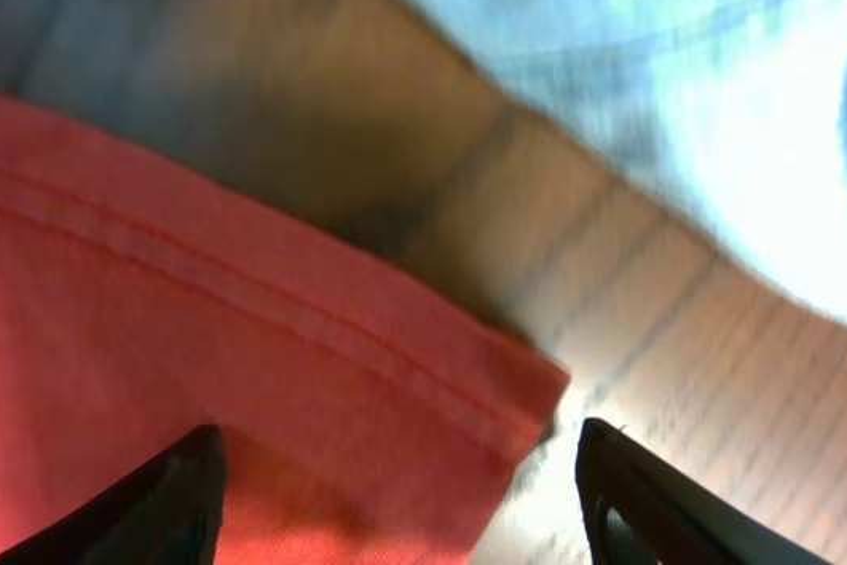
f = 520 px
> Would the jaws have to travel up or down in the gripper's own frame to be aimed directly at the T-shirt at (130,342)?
up
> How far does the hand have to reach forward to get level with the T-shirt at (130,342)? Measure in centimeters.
0.8 cm
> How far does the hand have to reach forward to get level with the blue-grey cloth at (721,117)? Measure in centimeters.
1.0 cm
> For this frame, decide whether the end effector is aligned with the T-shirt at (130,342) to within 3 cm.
nope
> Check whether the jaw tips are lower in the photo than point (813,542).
nope
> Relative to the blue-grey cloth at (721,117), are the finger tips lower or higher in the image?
lower
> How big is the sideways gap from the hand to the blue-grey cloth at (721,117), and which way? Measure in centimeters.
right 5.0 cm
